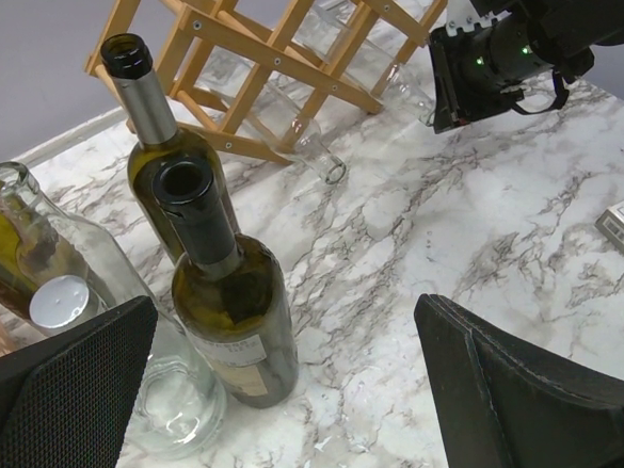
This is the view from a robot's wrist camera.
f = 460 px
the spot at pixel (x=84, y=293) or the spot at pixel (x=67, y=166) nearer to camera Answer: The spot at pixel (x=84, y=293)
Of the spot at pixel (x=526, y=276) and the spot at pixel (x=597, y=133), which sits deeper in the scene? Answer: The spot at pixel (x=597, y=133)
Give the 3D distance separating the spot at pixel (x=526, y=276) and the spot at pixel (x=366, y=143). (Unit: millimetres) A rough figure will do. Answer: 264 millimetres
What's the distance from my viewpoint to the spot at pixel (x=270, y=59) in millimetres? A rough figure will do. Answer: 472 millimetres
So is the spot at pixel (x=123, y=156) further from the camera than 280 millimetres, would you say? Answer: Yes
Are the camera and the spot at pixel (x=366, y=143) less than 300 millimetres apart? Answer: No
